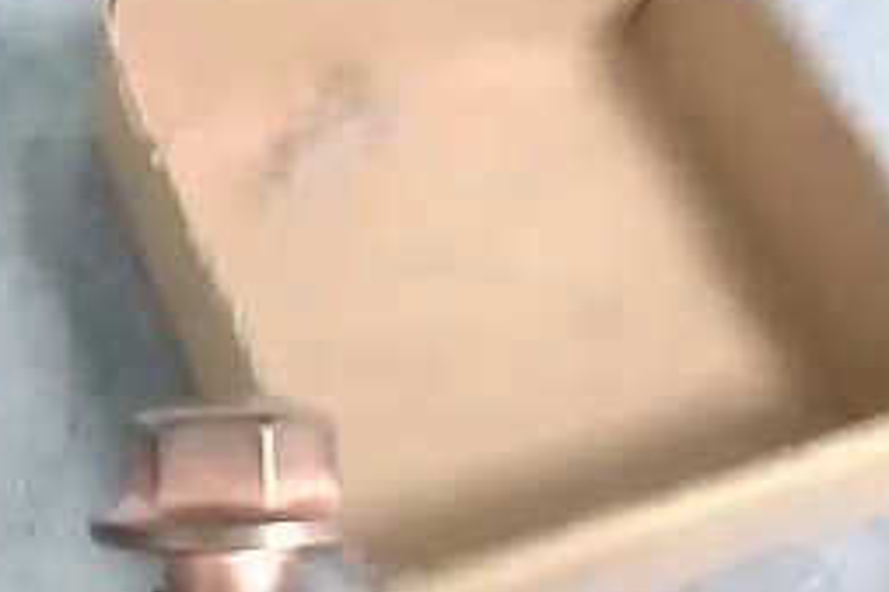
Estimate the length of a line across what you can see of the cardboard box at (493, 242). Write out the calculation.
Physical span ≈ 16.4 cm
Opposite edges: (189, 353), (847, 114)
Apparent span = √((847 − 189)² + (353 − 114)²) = 700 px
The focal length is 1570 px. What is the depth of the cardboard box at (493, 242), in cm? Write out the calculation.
Depth = focal length × physical span ÷ apparent span = 1570 × 16.4 ÷ 700 = 36.8 cm
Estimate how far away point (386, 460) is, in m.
0.355
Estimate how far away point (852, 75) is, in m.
0.438
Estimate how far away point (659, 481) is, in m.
0.362
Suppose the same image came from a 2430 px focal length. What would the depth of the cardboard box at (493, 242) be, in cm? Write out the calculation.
Depth = focal length × physical span ÷ apparent span = 2430 × 16.4 ÷ 700 = 56.9 cm
